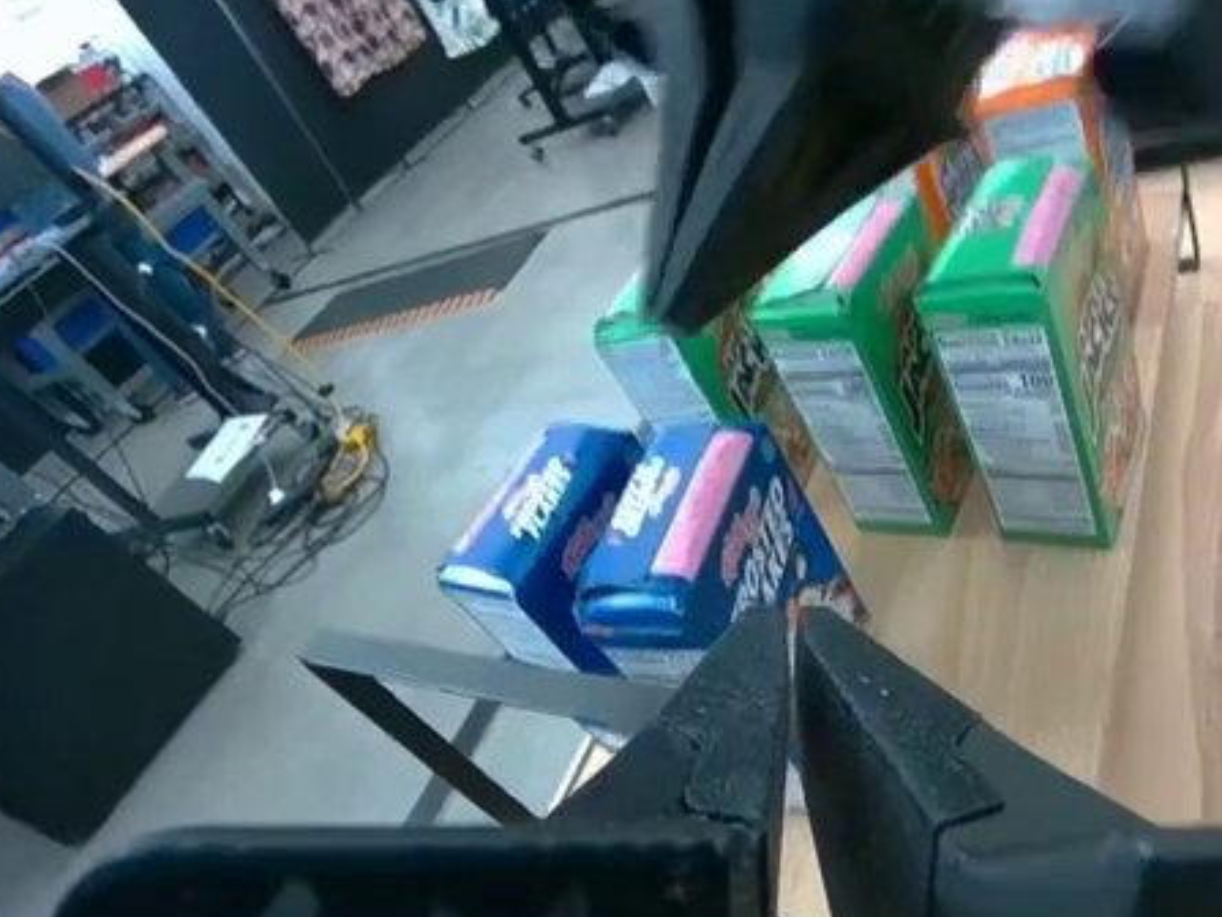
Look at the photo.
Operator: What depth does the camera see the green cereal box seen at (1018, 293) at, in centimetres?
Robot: 26 centimetres
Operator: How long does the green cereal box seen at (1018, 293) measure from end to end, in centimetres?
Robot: 14 centimetres
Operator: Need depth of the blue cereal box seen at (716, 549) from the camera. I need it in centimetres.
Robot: 24 centimetres
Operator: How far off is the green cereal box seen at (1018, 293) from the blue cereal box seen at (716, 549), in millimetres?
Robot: 119 millimetres
